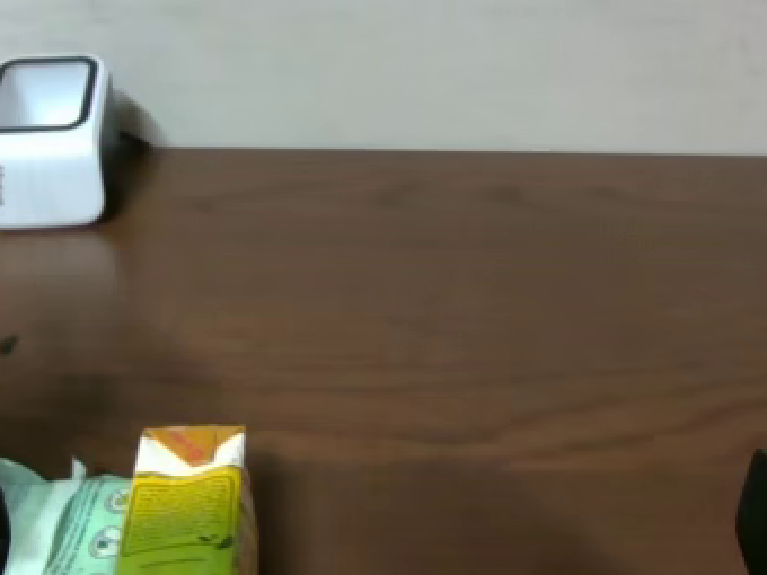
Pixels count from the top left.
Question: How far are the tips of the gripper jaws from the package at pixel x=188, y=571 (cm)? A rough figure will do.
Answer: 13 cm

